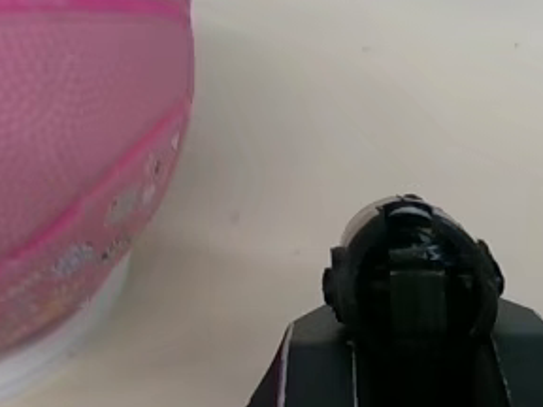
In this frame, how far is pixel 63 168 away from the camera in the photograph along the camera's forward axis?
0.490 ft

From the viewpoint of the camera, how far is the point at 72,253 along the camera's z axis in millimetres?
164

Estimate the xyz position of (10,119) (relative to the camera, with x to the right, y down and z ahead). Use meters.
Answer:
(-0.047, -0.015, 0.139)

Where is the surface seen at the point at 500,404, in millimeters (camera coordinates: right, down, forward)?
(22, 19, 68)

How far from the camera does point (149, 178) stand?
179mm

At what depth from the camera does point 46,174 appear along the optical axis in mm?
147

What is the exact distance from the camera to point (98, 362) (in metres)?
0.24

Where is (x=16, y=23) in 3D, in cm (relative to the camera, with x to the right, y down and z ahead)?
(-4.5, -3.2, 13.8)

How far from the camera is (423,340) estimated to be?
0.08 m

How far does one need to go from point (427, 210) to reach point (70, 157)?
0.09 meters

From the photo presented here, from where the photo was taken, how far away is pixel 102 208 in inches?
6.43

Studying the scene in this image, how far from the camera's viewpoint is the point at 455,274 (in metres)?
0.08

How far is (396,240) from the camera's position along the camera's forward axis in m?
0.08
